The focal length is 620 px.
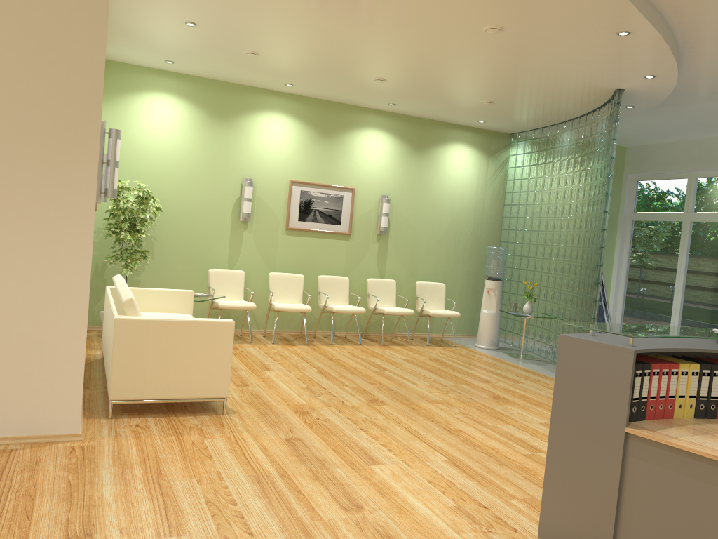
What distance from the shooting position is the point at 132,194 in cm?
787

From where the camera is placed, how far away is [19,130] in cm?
375

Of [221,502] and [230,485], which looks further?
[230,485]

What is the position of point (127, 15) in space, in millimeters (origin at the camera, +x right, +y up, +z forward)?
(-2181, 2393, 5869)

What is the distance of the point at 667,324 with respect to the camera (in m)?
10.3

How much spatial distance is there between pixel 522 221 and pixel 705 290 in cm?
305

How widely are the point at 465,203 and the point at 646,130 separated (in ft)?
9.75

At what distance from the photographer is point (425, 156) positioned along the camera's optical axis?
950 cm

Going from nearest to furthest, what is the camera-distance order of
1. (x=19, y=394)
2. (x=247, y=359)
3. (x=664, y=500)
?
(x=664, y=500) → (x=19, y=394) → (x=247, y=359)

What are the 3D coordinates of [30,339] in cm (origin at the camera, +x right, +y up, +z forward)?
(-204, -43, 386)

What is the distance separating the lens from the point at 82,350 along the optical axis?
399 cm

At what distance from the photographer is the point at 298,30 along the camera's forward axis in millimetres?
5847

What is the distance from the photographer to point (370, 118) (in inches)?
358

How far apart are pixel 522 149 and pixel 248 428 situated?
22.7 ft

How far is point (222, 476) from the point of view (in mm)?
3660

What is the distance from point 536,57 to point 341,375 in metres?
3.73

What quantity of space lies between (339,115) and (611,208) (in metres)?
5.37

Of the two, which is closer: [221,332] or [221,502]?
[221,502]

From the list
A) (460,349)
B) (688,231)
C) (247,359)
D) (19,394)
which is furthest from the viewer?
(688,231)

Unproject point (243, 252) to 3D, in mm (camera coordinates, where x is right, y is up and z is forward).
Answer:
(-1577, 235, 8500)

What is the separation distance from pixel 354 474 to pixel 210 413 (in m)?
1.51

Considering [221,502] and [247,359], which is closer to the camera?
[221,502]

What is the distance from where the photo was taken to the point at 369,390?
19.8ft
